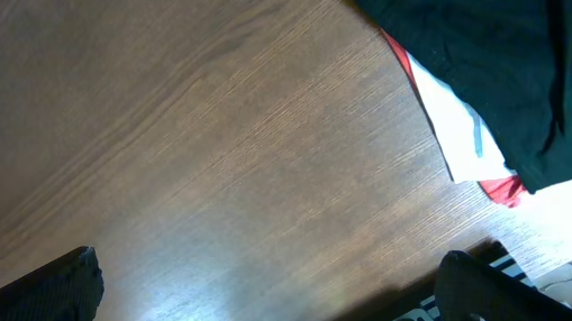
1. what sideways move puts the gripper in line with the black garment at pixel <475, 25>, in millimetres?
I'd say 166 millimetres right.
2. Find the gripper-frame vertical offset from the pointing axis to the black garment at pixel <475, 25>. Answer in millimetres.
Go 30 millimetres up.
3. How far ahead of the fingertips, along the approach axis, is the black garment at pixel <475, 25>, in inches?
9.2 inches forward.
